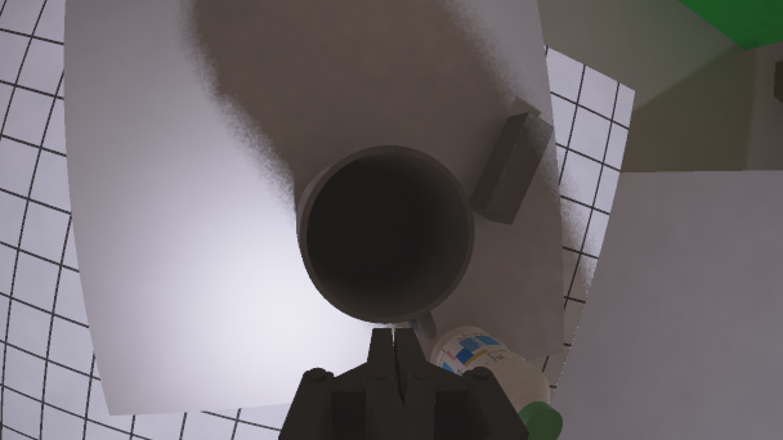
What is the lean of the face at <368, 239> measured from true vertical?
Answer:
90 degrees
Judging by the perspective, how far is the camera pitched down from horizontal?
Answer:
76 degrees
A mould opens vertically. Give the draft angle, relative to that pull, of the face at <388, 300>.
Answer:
1 degree
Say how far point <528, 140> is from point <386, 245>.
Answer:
139 mm
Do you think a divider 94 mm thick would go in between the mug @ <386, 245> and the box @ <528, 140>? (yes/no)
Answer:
No
